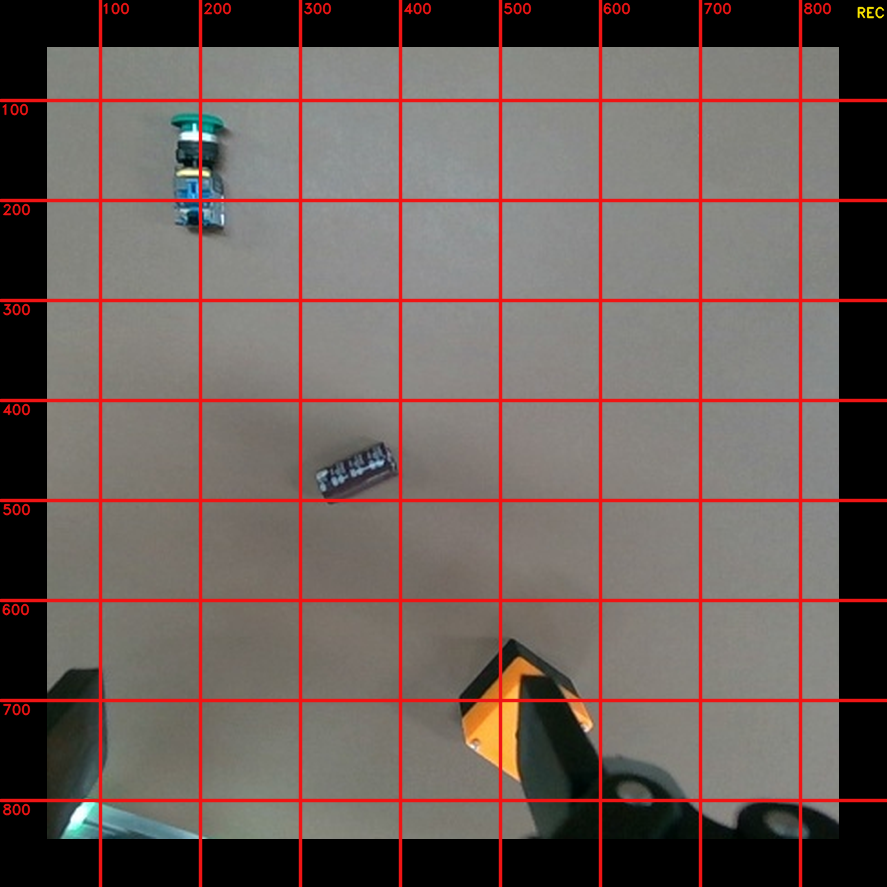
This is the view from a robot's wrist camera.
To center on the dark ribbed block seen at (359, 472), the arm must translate right.
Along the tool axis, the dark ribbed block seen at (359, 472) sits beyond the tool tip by 39.8 cm.
